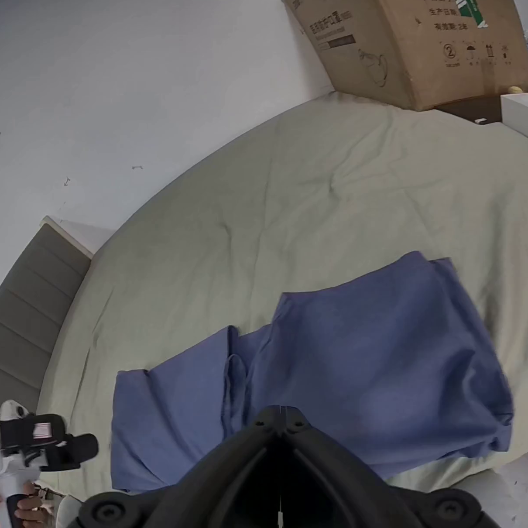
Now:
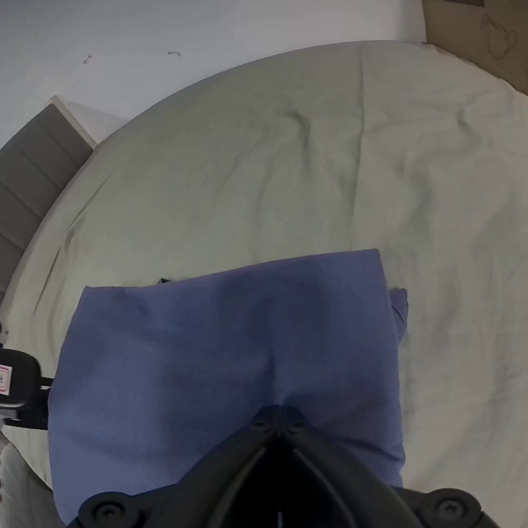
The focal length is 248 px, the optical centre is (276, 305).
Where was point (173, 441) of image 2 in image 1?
[178, 436]
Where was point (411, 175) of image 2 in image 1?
[286, 256]
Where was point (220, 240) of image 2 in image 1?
[190, 328]
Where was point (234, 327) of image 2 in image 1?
[199, 372]
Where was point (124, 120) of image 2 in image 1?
[111, 229]
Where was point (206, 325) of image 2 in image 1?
[187, 374]
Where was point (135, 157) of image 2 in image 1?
[130, 271]
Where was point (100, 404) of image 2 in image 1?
[139, 430]
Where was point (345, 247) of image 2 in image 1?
[247, 318]
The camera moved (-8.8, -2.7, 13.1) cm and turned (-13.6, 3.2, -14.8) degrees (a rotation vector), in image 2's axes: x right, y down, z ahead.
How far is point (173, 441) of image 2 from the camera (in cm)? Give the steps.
Same point in image 1: (178, 436)
Lens distortion: too large to triangulate
Depth ≈ 12.5 cm
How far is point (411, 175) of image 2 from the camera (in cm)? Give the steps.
Same point in image 1: (286, 256)
Lens distortion: too large to triangulate
Depth ≈ 16.3 cm
